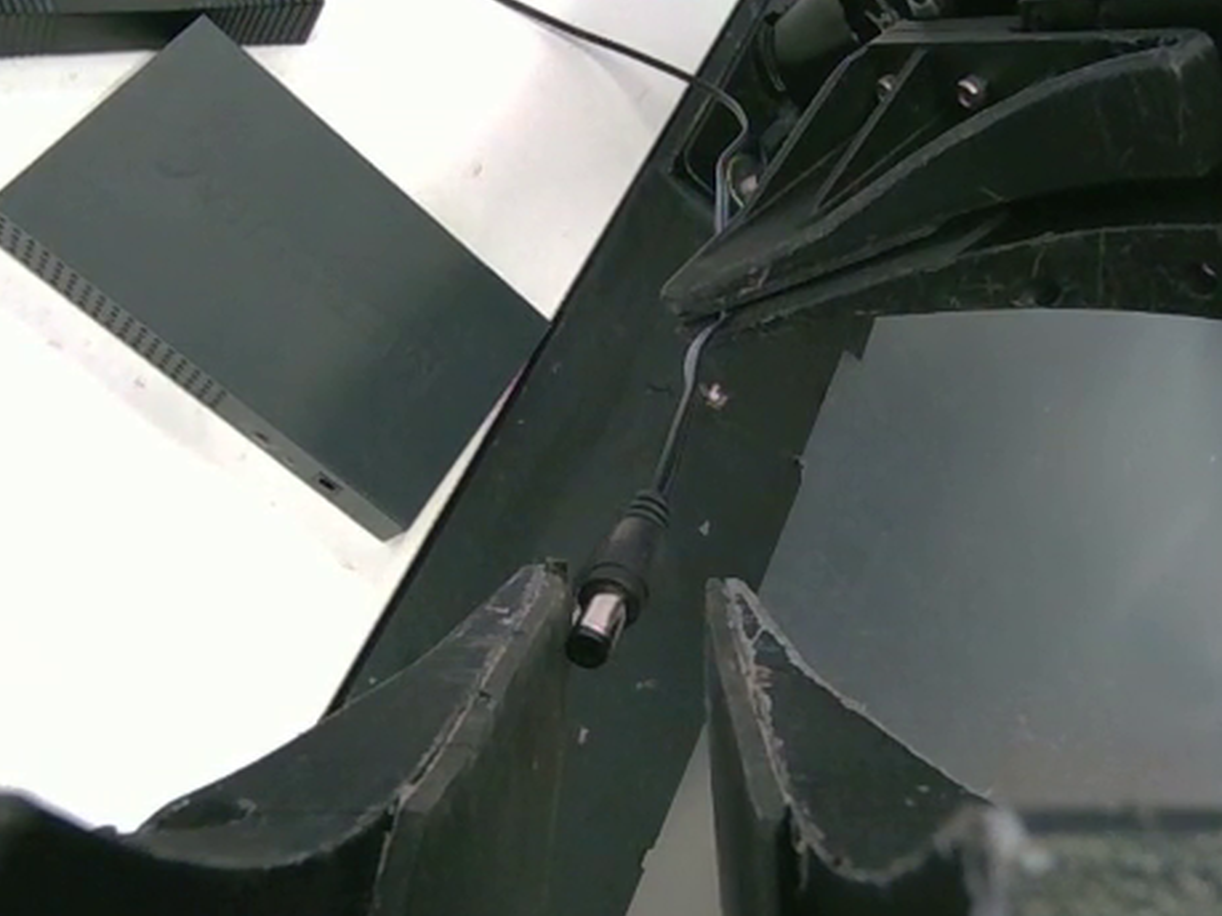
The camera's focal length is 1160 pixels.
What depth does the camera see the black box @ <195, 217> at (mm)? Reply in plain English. The camera sees the black box @ <195, 217> at a depth of 366 mm.
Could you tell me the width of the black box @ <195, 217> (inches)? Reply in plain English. The estimated width of the black box @ <195, 217> is 3.9 in.
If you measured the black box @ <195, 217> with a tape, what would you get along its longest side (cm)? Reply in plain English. In real life, the black box @ <195, 217> is about 15.5 cm long.
